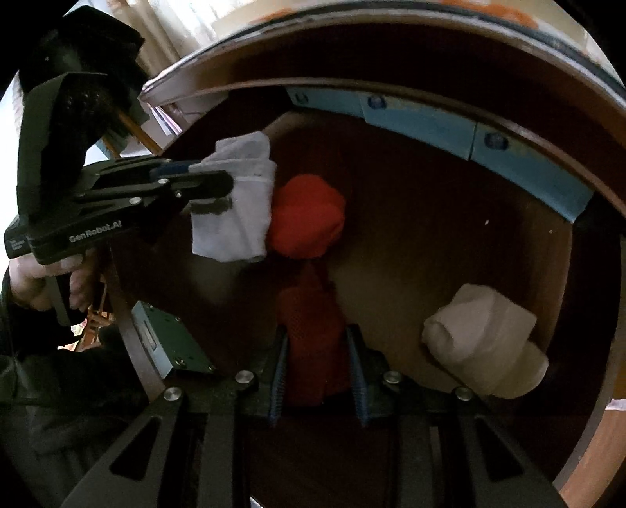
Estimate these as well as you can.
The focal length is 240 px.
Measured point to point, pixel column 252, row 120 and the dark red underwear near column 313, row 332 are 300 mm apart.
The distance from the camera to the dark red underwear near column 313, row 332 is 106 mm.
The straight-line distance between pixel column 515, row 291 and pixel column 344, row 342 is 138 mm.
